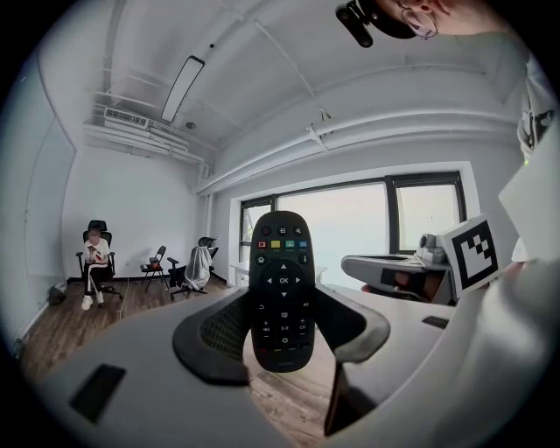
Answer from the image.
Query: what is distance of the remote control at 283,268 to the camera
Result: about 9.7 centimetres
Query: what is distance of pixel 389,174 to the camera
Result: about 117.5 centimetres
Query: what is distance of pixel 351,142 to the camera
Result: about 104.4 centimetres
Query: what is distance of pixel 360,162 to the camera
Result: about 118.5 centimetres
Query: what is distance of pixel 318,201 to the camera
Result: about 182.1 centimetres
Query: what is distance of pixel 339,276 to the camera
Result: about 156.2 centimetres
